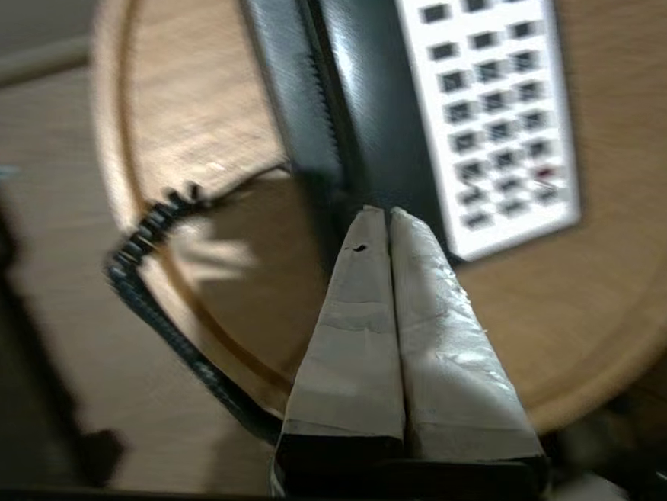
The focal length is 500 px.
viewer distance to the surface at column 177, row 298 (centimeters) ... 27.0
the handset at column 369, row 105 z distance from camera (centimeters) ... 23.9
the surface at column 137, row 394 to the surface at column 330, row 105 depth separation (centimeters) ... 59.4
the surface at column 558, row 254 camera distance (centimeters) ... 33.0
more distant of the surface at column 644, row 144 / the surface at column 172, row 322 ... surface at column 644, row 144
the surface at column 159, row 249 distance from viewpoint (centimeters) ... 26.8
